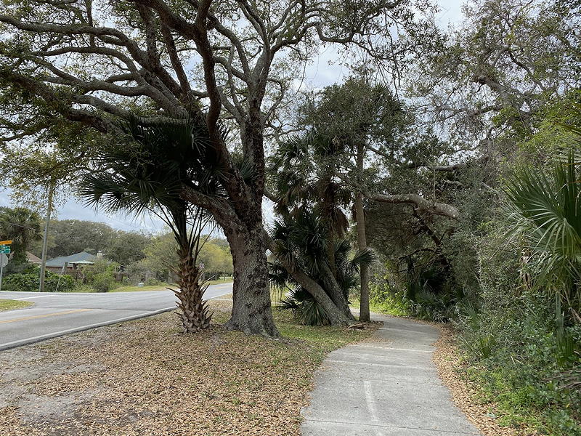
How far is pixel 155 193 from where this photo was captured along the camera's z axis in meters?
7.22

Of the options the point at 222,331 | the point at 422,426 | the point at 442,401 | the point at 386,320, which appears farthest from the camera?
the point at 386,320

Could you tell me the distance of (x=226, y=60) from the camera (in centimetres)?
1172

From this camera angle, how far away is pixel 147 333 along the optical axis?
9.48 m

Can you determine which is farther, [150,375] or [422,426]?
[150,375]

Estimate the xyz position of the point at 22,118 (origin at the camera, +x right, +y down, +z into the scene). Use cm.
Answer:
(-550, -205, 830)

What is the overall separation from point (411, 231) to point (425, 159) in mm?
4106

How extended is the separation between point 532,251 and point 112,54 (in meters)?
9.05

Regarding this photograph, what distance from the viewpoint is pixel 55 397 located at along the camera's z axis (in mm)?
5012

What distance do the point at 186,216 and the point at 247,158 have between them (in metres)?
1.99

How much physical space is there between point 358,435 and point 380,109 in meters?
11.2

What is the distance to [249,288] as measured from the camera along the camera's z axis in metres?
8.74

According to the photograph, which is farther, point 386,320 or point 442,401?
point 386,320

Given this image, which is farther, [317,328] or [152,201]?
[317,328]

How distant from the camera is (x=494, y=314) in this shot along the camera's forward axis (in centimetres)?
701

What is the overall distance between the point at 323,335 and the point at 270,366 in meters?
4.78

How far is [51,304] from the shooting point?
16812 mm

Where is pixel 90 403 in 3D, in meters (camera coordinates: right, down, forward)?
(-2.35, 2.18, 4.75)

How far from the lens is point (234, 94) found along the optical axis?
38.5 ft

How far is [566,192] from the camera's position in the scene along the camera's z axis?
423 cm

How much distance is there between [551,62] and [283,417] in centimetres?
876

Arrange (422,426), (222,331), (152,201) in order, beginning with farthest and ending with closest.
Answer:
(222,331), (152,201), (422,426)

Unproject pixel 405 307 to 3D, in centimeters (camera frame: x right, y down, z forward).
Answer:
(524, 408, 1844)
